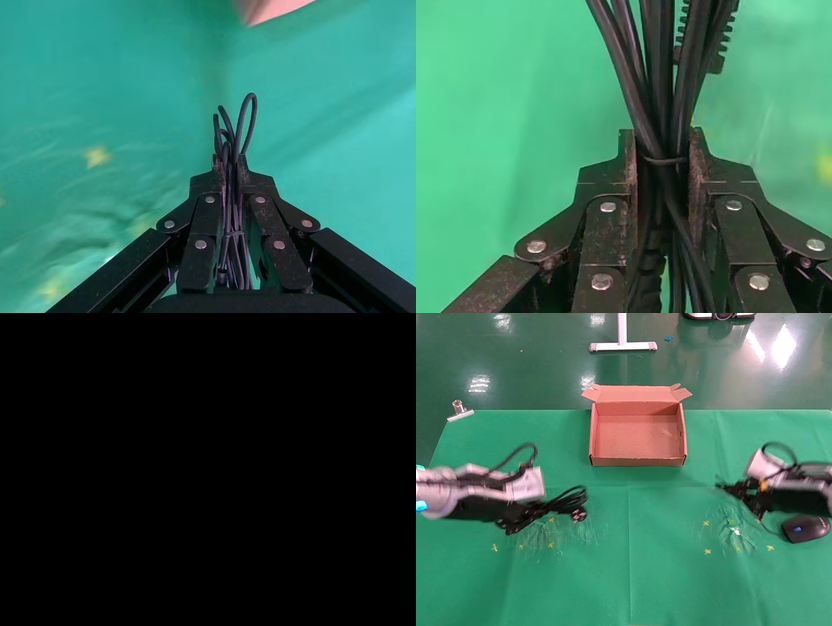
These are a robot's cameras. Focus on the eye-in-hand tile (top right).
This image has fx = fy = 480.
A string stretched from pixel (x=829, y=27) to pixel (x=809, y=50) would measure 1.3cm.
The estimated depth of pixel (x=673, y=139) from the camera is 15.2cm.
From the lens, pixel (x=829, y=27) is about 21.7cm away.
